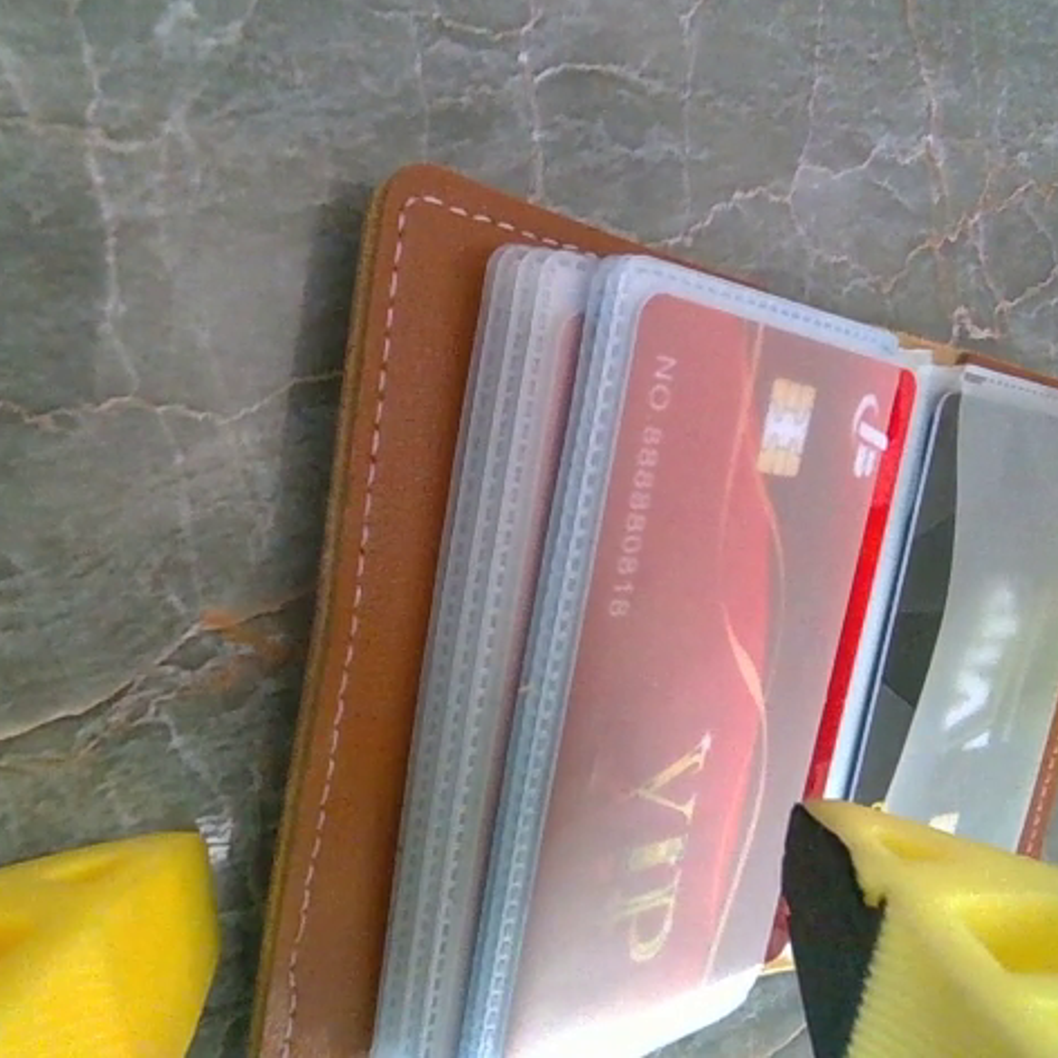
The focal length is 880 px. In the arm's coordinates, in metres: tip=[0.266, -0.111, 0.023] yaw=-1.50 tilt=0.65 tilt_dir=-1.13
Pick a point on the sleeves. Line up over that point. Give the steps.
Sleeves: pixel (485, 949)
Where the gripper would land: (504, 848)
Gap right in the image ≈ -0.002 m
Gap up in the image ≈ -0.012 m
Image right, in the arm's axes = (cos(yaw), sin(yaw)) = (cos(-1.50), sin(-1.50)) = (0.071, -0.997)
Image up, in the arm's axes = (-sin(yaw), cos(yaw)) = (0.997, 0.071)
Move = gap right × image right + gap up × image up = -0.002 × (0.071, -0.997) + (-0.012) × (0.997, 0.071) = (-0.012, 0.001) m
Target = tip + move = (0.266, -0.111) + (-0.012, 0.001) = (0.254, -0.110) m
Distance to move = √((-0.012)² + 0.001²) = 0.012 m
Lined up before moving (within 0.02 m)? 0.012 < 0.02, so yes
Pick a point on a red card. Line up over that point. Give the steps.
Red card: pixel (729, 657)
Where the gripper would land: (504, 848)
Gap right in the image ≈ 0.032 m
Gap up in the image ≈ 0.015 m
Image right, in the arm's axes = (cos(yaw), sin(yaw)) = (cos(-1.50), sin(-1.50)) = (0.071, -0.997)
Image up, in the arm's axes = (-sin(yaw), cos(yaw)) = (0.997, 0.071)
Move = gap right × image right + gap up × image up = 0.032 × (0.071, -0.997) + 0.015 × (0.997, 0.071) = (0.017, -0.031) m
Target = tip + move = (0.266, -0.111) + (0.017, -0.031) = (0.283, -0.142) m
Distance to move = √(0.017² + (-0.031)²) = 0.035 m
Lined up before moving (within 0.02 m)? 0.035 ≥ 0.02, so no
